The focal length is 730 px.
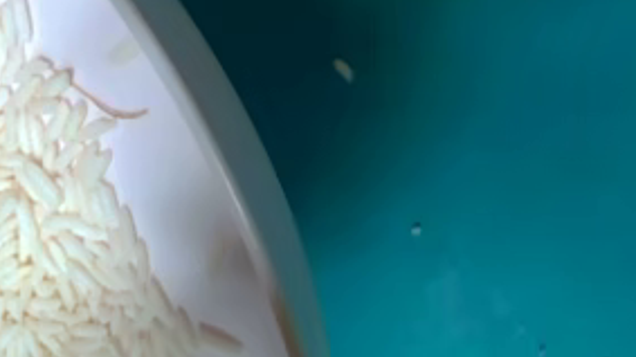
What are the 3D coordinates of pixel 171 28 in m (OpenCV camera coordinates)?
(-0.017, -0.018, 0.087)

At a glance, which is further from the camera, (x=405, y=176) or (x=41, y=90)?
(x=405, y=176)

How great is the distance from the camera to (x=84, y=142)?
0.289 ft

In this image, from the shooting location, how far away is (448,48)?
0.489ft

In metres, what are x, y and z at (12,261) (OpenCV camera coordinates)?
(-0.039, 0.011, 0.093)

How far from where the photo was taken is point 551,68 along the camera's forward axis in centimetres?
14.4

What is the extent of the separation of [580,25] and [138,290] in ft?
0.323

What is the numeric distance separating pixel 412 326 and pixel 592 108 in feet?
0.217

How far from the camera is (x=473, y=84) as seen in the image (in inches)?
5.91

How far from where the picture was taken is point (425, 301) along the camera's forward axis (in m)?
0.171

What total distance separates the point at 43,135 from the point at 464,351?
11.8 centimetres

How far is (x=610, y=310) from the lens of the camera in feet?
0.522

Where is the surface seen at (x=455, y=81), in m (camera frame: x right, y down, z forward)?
(0.028, -0.020, 0.151)

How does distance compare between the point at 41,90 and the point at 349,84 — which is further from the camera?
the point at 349,84

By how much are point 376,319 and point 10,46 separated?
11.4cm

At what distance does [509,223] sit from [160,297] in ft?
0.304

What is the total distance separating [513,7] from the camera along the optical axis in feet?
0.467

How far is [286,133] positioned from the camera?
166 millimetres

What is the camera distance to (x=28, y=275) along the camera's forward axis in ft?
0.303

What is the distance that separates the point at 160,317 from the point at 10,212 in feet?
0.076
